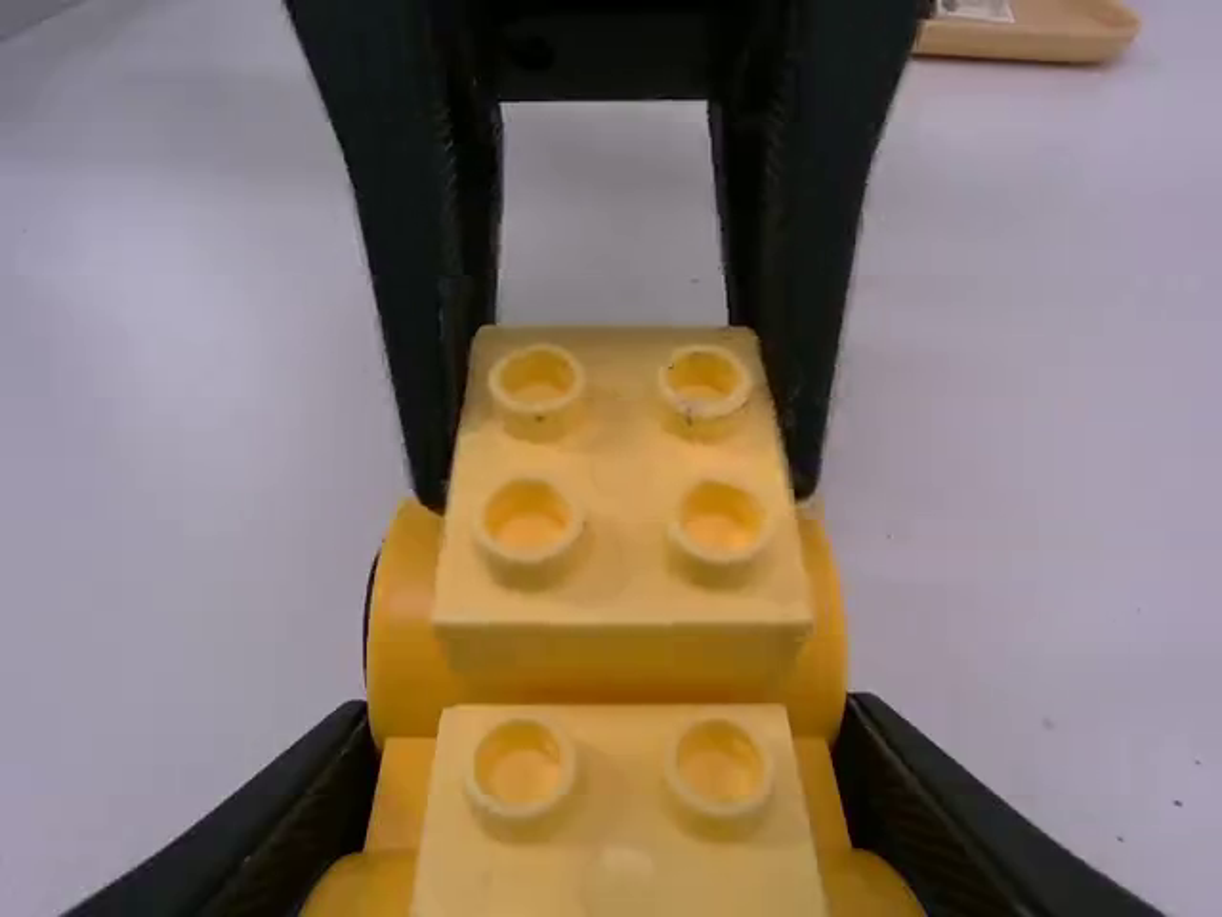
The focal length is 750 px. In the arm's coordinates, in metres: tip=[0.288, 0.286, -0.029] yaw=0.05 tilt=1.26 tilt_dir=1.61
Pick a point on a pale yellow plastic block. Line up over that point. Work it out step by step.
Pale yellow plastic block: at (566, 810)
Where the gripper would land: (618, 742)
Gap right in the image: about -0.005 m
Gap up in the image: about -0.022 m
Image right, in the arm's axes = (cos(yaw), sin(yaw)) = (cos(0.05), sin(0.05)) = (0.999, 0.050)
Image up, in the arm's axes = (-sin(yaw), cos(yaw)) = (-0.050, 0.999)
Move = gap right * image right + gap up * image up = -0.005 * (0.999, 0.050) + (-0.022) * (-0.050, 0.999) = (-0.004, -0.022) m
New position = tip + move = (0.288, 0.286) + (-0.004, -0.022) = (0.284, 0.264) m
Distance to move = sqrt((-0.004)^2 + (-0.022)^2) = 0.022 m
Lined up before the move (within 0.02 m)? 0.022 >= 0.02, so no
